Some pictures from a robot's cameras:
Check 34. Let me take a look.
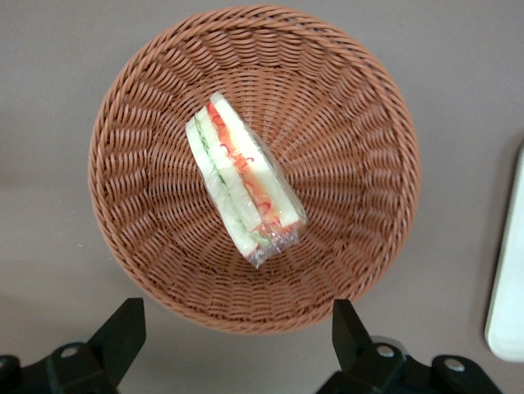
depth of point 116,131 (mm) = 286
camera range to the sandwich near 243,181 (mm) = 235
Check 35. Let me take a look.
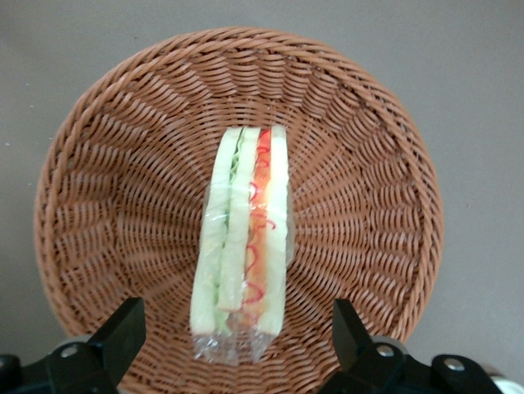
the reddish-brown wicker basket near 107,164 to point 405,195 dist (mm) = 229
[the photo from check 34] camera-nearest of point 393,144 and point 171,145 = point 393,144
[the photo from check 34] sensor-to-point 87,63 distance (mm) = 316
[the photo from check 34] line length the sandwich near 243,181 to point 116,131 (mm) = 134
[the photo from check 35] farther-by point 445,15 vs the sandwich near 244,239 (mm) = 86
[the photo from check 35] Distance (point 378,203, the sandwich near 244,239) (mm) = 137
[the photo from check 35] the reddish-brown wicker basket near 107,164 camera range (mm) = 249
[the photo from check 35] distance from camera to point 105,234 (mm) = 266
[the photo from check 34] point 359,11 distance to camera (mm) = 303
